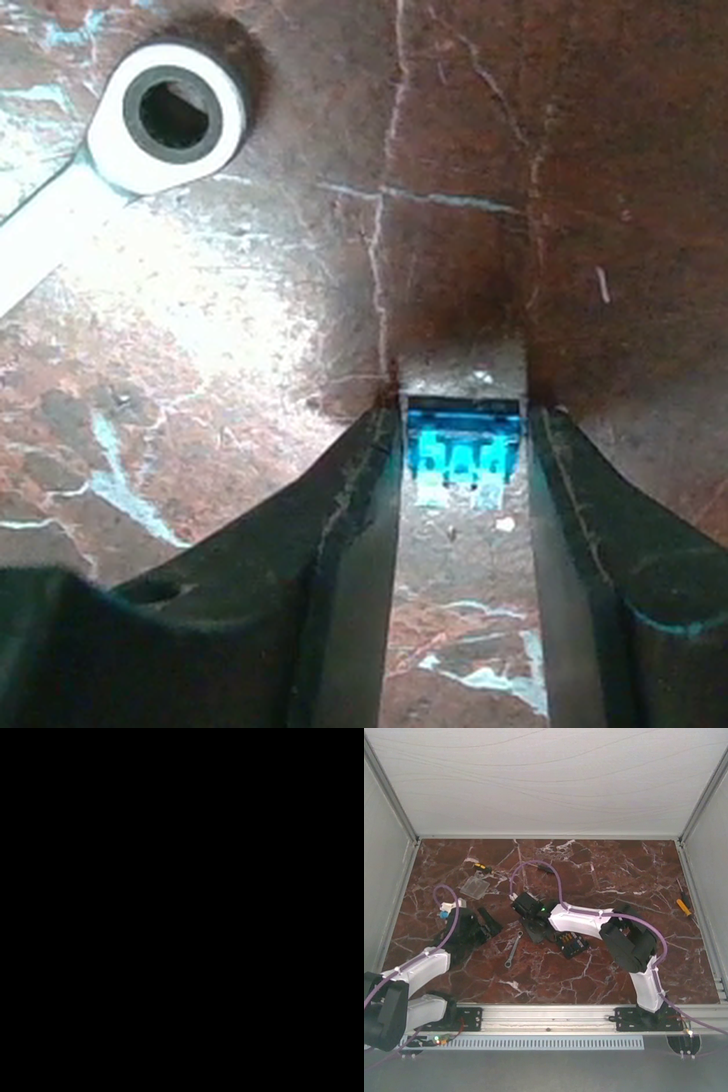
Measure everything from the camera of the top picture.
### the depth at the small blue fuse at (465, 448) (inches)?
5.7 inches.

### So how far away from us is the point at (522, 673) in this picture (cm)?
Close to 17.7 centimeters.

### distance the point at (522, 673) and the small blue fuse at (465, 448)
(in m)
0.059 meters or so.

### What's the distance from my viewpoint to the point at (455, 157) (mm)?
Depth: 128 millimeters.

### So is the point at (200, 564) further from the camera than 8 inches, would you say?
no

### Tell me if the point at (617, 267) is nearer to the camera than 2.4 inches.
no

